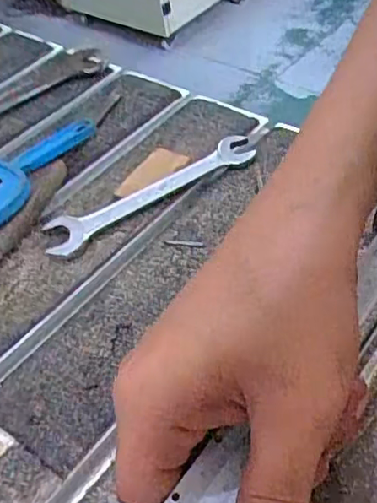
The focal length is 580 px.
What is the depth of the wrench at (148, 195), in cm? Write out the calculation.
Edge pixels: (45, 250), (256, 151)
Physical span parallel to the image plane ~ 19.5 cm
Apparent span = sqrt((256 - 45)**2 + (250 - 151)**2) = 233 px
Distance from the camera = focal length * physical span / apparent span = 580 * 19.5 / 233 = 48.5 cm
